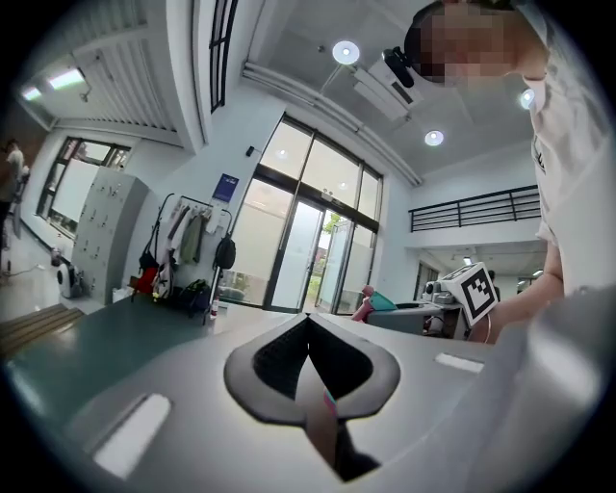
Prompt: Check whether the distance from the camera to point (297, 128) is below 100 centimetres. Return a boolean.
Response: False

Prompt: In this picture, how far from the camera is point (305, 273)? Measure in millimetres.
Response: 2867 millimetres

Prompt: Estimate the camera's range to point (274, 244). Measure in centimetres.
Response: 262 centimetres

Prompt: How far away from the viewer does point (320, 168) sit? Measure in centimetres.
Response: 312 centimetres

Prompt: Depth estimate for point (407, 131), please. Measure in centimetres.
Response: 306 centimetres

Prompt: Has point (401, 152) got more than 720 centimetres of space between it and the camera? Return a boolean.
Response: False

